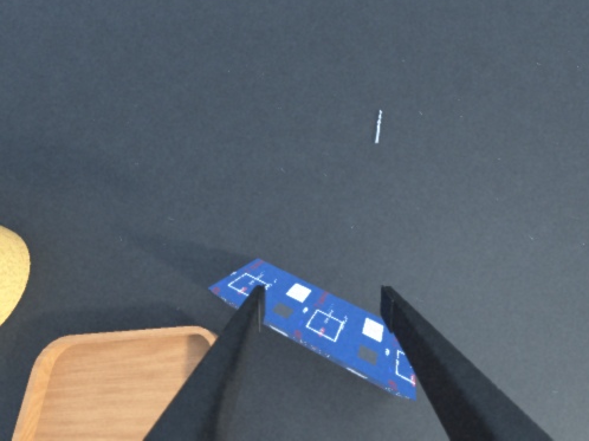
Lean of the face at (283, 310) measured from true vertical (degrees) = 38
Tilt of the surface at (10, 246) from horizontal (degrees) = 88
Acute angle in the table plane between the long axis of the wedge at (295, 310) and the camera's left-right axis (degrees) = 28
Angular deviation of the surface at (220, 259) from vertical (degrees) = 90
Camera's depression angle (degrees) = 64
